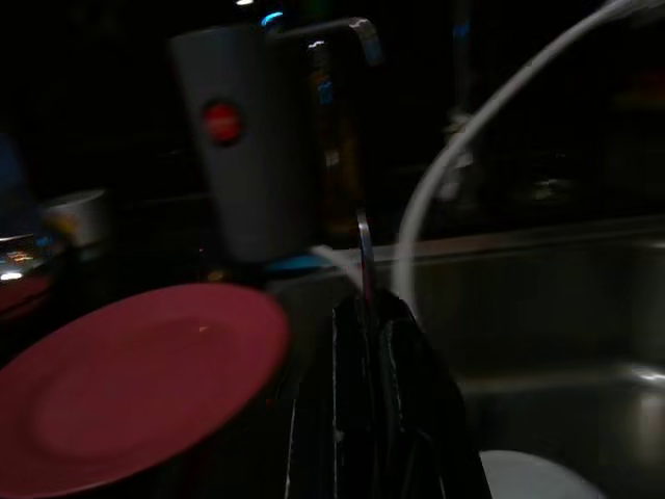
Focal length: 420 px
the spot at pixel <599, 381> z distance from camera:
500 millimetres.
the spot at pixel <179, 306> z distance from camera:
386 millimetres.
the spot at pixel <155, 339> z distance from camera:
353 millimetres.
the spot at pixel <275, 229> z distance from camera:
476 millimetres.
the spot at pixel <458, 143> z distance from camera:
394 millimetres.
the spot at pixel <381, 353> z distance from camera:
78 millimetres.
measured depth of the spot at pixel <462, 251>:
488 millimetres.
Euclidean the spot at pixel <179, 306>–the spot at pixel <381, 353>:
344 millimetres.
